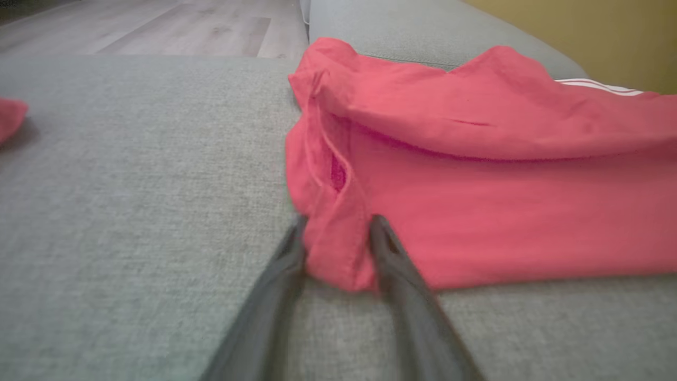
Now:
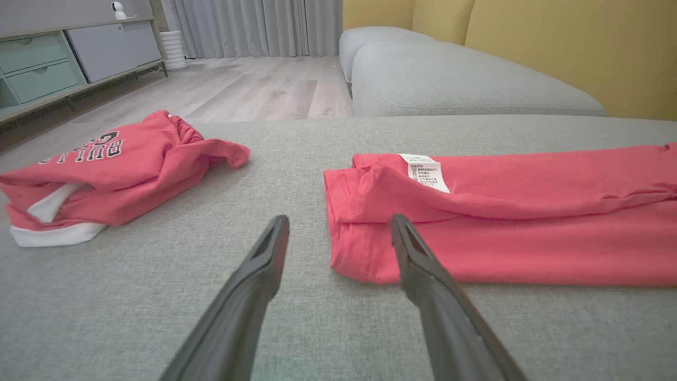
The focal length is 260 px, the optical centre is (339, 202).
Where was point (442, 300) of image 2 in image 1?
on the gripper
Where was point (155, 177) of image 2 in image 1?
out of view
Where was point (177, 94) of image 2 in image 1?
[90, 22]
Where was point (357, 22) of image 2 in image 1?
out of view
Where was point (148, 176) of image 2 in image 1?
out of view
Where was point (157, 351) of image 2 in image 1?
out of view
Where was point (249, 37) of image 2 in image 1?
out of view
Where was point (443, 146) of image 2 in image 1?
hidden
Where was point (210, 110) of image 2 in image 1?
[131, 44]
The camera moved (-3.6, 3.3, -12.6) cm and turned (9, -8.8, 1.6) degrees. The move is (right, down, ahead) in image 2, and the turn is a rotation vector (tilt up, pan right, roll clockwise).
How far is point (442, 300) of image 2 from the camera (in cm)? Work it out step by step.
Match in image 1: it moves with the camera, so can't triangulate
Depth ~ 6.9 cm
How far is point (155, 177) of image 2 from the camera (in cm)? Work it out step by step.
Match in image 1: out of view, so can't triangulate
Depth ~ 20.6 cm
